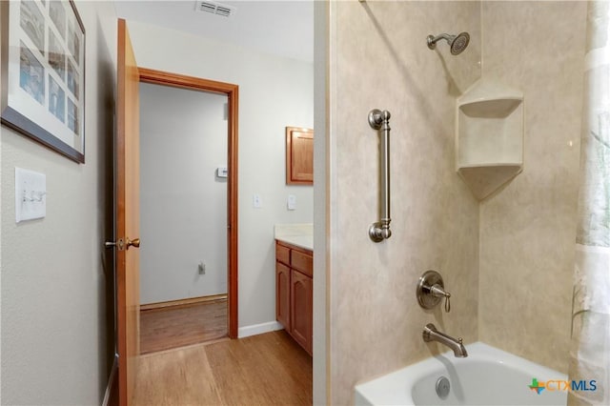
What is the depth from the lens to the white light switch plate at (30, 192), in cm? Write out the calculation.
Opposite edges: (30, 170), (30, 220)
Real span parallel to the image plane ≈ 12.8 cm
Apparent span = 220 - 170 = 50 px
Focal length ≈ 310 px
Distance from the camera = focal length · real span / apparent span = 310 · 12.8 / 50 = 79.4 cm
